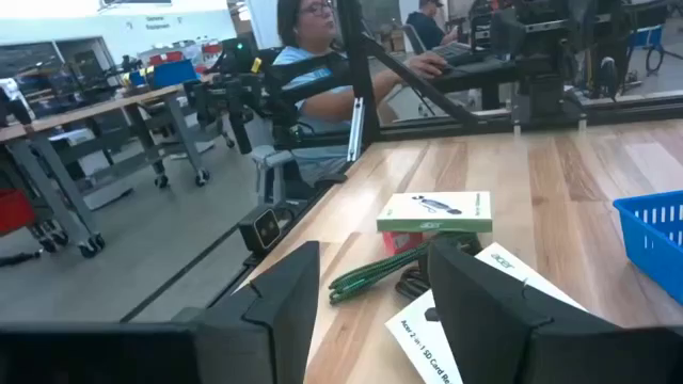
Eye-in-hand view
Prompt: does the gripper need to shift left to line up with the small blue basket @ (651, 212)
Response: no

Prompt: 9.3 cm forward along the gripper axis — would that still leave it short of the small blue basket @ (651, 212)?
Response: yes

